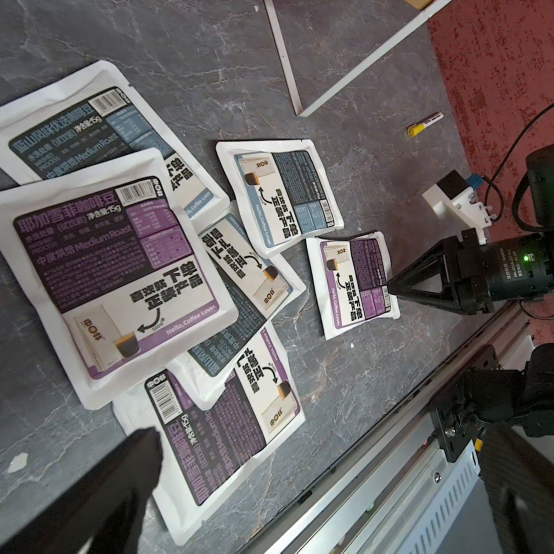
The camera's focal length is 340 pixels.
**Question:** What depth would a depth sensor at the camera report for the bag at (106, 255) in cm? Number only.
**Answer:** 20.1

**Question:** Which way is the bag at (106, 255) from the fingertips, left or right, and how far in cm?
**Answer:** left by 12.8

